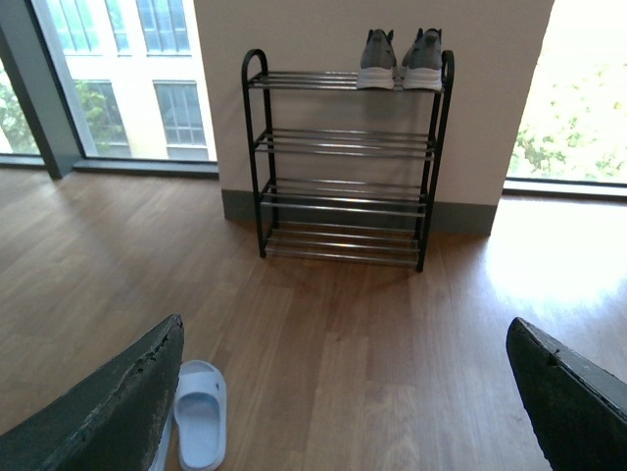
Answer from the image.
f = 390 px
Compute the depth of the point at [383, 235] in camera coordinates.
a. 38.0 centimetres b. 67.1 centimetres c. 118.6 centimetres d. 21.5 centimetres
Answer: c
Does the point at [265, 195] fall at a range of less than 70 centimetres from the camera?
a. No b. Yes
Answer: a
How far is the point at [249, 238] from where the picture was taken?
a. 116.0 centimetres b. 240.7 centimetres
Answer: a
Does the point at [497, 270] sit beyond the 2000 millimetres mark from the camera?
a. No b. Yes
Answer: a
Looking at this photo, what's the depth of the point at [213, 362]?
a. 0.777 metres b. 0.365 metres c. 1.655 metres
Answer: a
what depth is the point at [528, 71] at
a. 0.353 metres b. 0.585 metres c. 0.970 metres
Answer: c
